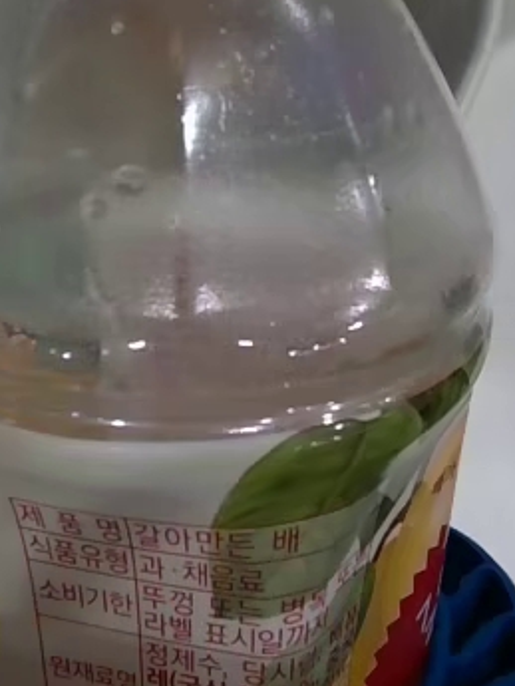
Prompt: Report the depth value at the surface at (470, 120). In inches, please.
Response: Around 18.3in

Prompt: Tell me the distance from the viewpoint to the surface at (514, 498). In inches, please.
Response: Around 18.3in

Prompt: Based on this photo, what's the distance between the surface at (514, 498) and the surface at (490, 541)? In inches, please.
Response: Around 1.1in

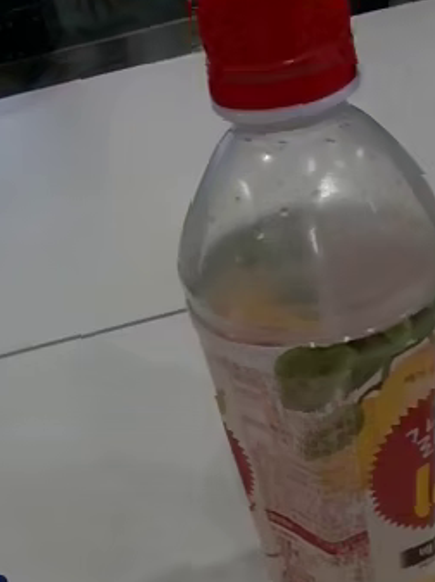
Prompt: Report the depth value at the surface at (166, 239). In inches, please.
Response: Around 20.0in

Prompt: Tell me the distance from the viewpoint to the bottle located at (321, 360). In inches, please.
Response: Around 6.1in

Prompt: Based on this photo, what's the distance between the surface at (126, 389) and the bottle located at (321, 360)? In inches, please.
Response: Around 9.5in

